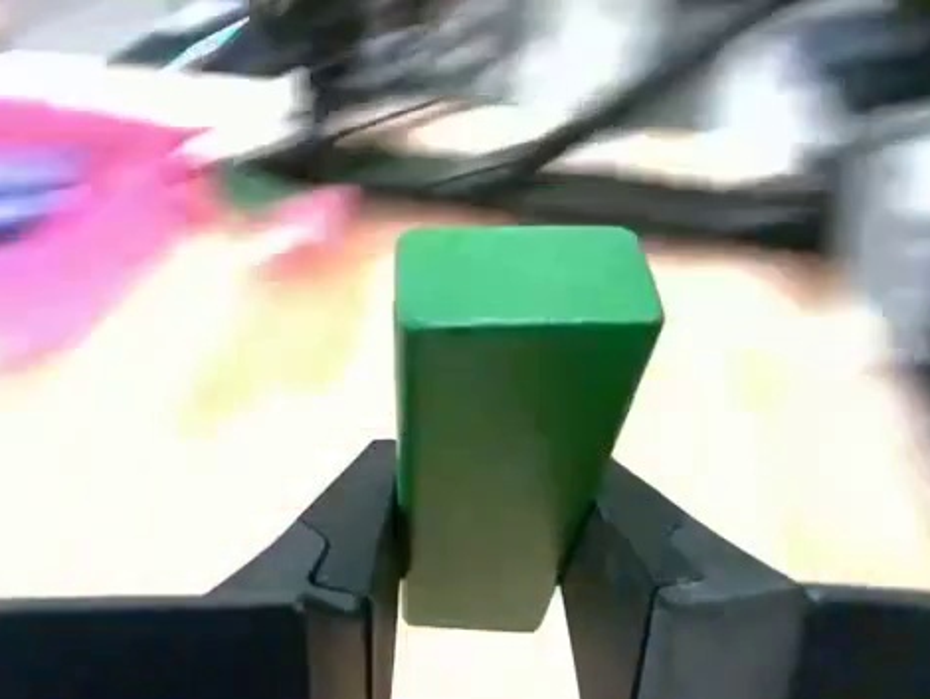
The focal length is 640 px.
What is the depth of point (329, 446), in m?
0.309
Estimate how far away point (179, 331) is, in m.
0.367
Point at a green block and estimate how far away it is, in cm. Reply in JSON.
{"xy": [529, 309], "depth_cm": 5.7}
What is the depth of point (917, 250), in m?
0.456
